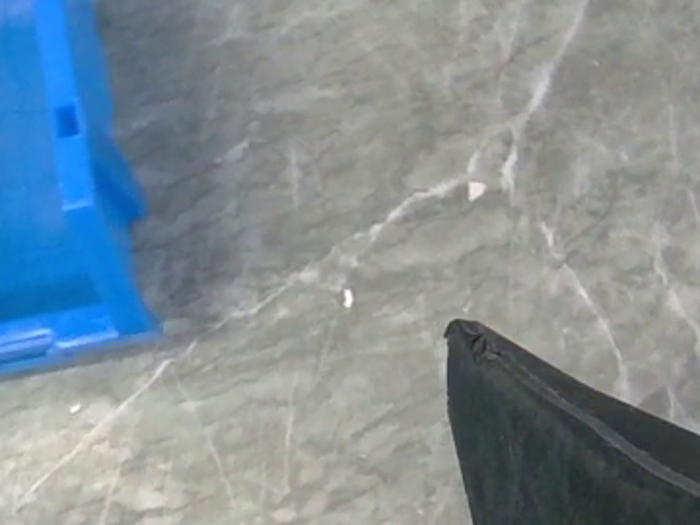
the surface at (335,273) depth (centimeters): 38
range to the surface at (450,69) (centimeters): 40
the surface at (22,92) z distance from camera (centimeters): 39
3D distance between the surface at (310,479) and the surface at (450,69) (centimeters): 19
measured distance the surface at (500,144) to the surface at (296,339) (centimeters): 13
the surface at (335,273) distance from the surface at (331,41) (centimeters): 11
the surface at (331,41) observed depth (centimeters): 40
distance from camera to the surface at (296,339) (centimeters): 37
